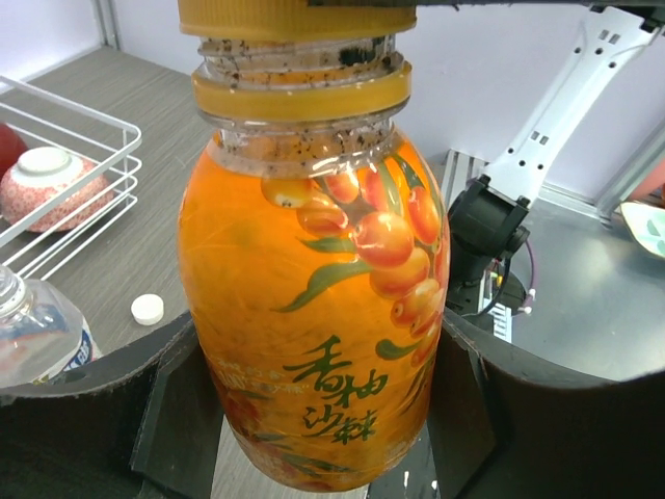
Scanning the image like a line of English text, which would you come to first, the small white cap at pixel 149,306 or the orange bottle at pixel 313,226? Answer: The small white cap.
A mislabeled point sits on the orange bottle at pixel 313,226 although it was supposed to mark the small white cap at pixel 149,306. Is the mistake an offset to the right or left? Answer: Right.
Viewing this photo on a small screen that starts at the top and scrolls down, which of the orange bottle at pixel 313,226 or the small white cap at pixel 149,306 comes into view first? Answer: The orange bottle.
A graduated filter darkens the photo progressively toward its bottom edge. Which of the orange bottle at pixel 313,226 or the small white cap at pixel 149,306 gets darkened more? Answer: The small white cap.
